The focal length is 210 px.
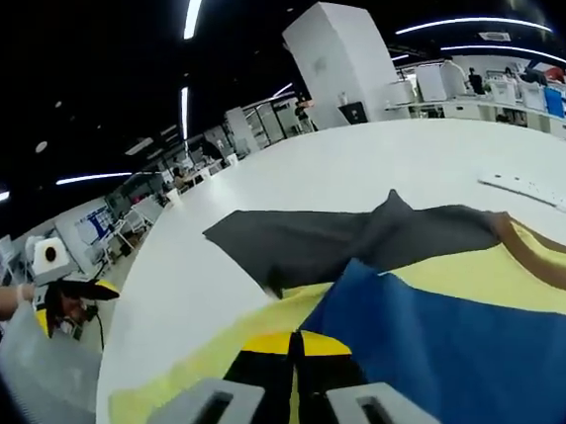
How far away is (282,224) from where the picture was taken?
0.29 meters

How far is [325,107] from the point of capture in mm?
2807

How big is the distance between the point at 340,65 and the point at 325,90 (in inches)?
19.83

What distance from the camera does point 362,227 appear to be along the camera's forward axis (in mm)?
204

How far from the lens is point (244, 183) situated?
2.147 feet

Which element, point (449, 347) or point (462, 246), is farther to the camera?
point (462, 246)

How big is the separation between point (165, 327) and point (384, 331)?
0.23 m

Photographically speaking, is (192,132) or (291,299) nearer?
(291,299)

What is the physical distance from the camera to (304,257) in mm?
203

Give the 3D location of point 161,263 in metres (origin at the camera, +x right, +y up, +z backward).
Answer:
(-0.253, -0.100, -0.370)

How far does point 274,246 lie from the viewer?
246 millimetres

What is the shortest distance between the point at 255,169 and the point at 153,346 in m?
0.72

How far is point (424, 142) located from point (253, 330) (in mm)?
472

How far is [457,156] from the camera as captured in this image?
0.25m

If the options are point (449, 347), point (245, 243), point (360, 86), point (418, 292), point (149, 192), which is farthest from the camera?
point (149, 192)

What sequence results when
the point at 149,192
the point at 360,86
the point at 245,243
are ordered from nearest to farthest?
1. the point at 245,243
2. the point at 360,86
3. the point at 149,192

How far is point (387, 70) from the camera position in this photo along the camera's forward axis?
7.519 feet

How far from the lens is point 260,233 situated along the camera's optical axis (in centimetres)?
29.2

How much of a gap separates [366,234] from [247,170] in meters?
0.75

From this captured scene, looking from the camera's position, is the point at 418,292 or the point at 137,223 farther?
the point at 137,223

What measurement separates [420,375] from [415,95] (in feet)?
8.64

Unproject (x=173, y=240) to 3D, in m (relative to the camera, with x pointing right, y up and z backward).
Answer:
(-0.275, -0.066, -0.469)

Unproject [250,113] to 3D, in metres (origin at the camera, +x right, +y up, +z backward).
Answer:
(-0.920, 2.815, -5.386)
